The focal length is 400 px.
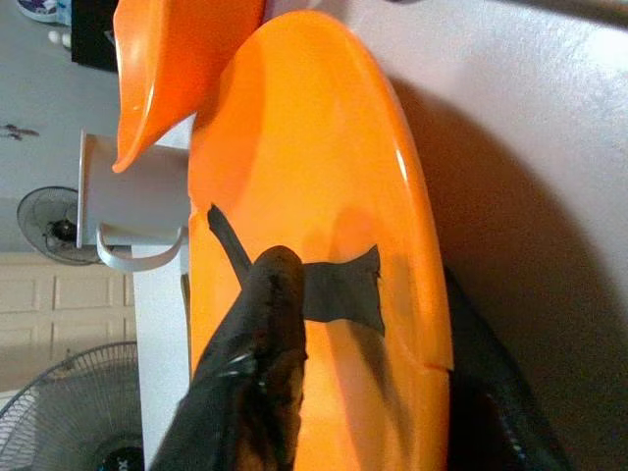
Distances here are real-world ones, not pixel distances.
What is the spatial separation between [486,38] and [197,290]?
0.720 feet

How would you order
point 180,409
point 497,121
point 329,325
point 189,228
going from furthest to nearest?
1. point 189,228
2. point 329,325
3. point 497,121
4. point 180,409

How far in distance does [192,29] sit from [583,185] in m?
0.14

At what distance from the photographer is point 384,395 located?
93 mm

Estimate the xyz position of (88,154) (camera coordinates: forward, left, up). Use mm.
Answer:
(257, 144, 50)

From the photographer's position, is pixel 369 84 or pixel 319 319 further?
pixel 319 319

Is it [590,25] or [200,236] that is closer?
[590,25]

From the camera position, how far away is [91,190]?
9.93 inches

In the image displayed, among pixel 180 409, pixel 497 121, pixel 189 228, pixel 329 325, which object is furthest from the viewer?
pixel 189 228

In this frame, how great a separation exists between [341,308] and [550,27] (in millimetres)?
82

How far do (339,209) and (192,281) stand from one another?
0.18m

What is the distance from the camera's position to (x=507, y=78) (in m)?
0.08

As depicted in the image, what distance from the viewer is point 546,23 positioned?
0.254ft

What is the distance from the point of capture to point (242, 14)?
0.544ft

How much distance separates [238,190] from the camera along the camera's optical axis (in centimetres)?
20.1

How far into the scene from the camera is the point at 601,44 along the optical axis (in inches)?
2.73

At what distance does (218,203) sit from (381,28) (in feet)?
0.49

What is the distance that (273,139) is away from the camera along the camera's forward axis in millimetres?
157

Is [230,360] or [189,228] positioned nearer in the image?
[230,360]

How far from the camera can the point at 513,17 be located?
0.08 metres

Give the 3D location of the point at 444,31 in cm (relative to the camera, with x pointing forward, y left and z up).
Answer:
(9.8, -3.3, 5.0)

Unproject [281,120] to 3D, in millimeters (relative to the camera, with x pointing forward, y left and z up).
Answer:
(147, 11, 41)

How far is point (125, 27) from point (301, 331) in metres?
0.26
